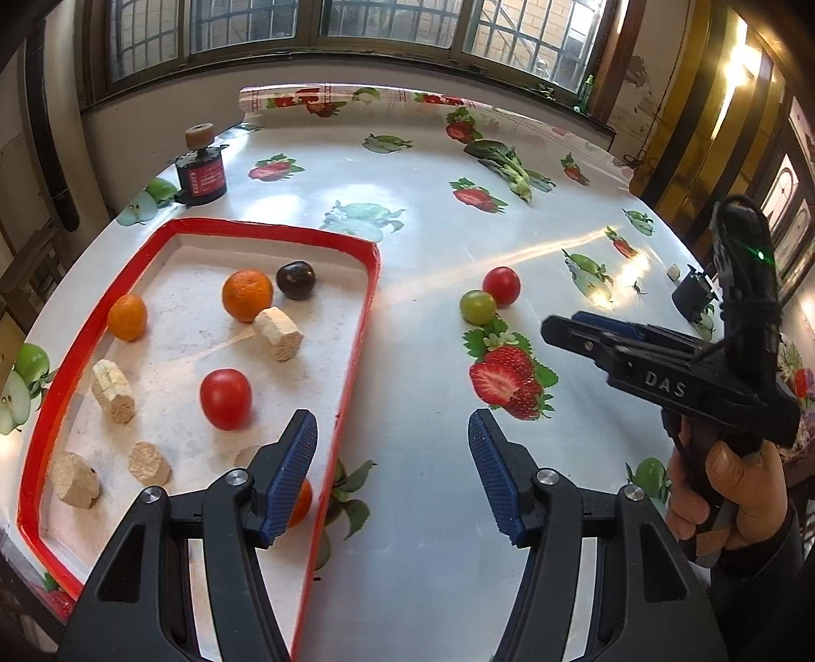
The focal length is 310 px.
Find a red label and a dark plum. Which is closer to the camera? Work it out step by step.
Red label: pixel (200, 173), depth ≈ 26.6 cm
Dark plum: pixel (296, 279), depth ≈ 21.2 cm
Compare the depths: 21.2 < 26.6
Closer to the camera: dark plum
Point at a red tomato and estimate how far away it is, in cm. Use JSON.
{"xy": [225, 398], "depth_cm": 14.6}
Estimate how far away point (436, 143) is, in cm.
48.2
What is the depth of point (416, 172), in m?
0.39
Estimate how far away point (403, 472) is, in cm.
16.5
